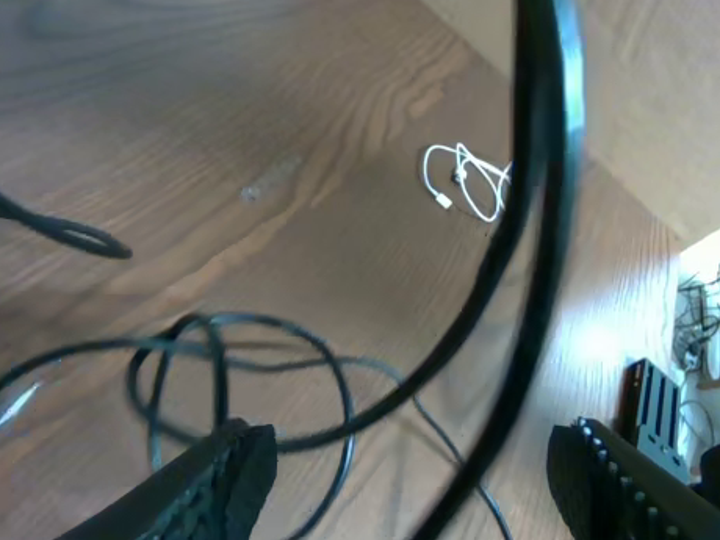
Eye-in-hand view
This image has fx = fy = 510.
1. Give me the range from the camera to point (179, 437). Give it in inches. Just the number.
13.0
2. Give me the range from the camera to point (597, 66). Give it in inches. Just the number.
29.0
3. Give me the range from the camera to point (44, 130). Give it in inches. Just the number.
15.8
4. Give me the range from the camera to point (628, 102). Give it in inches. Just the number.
29.2
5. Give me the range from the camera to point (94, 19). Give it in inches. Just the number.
18.9
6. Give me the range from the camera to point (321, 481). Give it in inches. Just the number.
13.9
